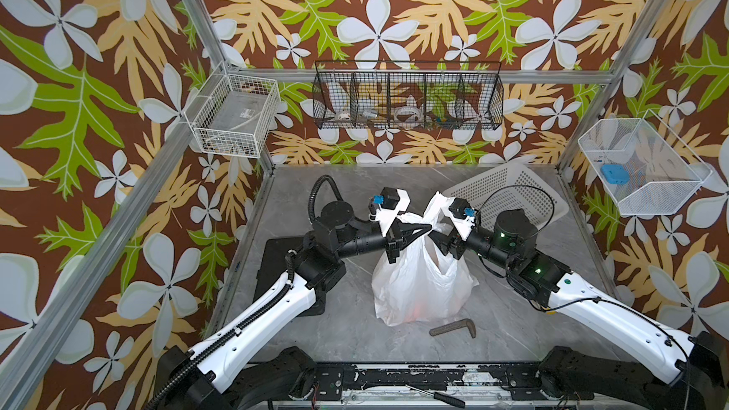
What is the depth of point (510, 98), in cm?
103.3
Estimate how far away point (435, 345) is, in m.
0.815
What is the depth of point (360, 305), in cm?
88.4
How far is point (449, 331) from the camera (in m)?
0.836
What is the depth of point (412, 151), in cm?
122.0
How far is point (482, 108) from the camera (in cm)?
102.4
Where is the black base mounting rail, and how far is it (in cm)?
(523, 375), 77.6 cm
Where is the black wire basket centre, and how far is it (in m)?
(369, 94), 1.009 m
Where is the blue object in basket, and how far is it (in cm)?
(615, 174), 84.1 cm
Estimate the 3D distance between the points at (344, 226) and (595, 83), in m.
0.953
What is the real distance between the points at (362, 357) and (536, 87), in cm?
96.8
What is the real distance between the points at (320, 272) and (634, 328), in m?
0.492
